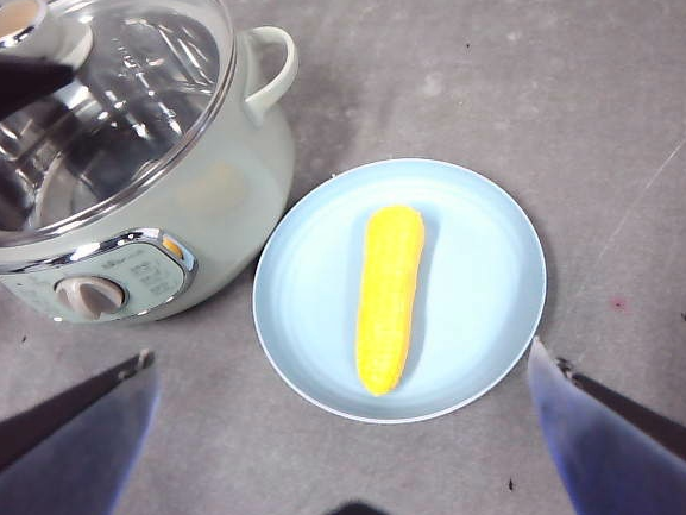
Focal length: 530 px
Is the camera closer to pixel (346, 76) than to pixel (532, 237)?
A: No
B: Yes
A
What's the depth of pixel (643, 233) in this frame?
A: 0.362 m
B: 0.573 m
A
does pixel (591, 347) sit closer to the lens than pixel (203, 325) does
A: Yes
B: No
A
